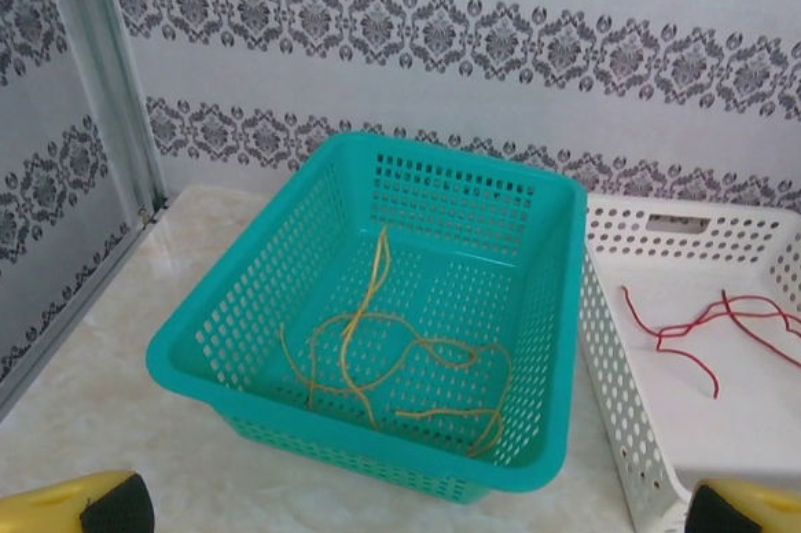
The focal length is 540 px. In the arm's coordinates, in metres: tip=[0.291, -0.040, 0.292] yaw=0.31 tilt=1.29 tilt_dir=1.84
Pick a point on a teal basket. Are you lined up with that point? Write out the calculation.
Teal basket: at (245, 315)
Where the gripper would land if lowered straight down: below the image
Gap right in the image ≈ -0.108 m
Gap up in the image ≈ 0.258 m
Image right, in the arm's axes = (cos(yaw), sin(yaw)) = (cos(0.31), sin(0.31)) = (0.952, 0.305)
Image up, in the arm's axes = (-sin(yaw), cos(yaw)) = (-0.305, 0.952)
Move = gap right × image right + gap up × image up = -0.108 × (0.952, 0.305) + 0.258 × (-0.305, 0.952) = (-0.182, 0.213) m
New position = tip + move = (0.291, -0.040) + (-0.182, 0.213) = (0.109, 0.173) m
Length of the move = √((-0.182)² + 0.213²) = 0.280 m
Lined up (within 0.02 m)? 0.280 ≥ 0.02, so no
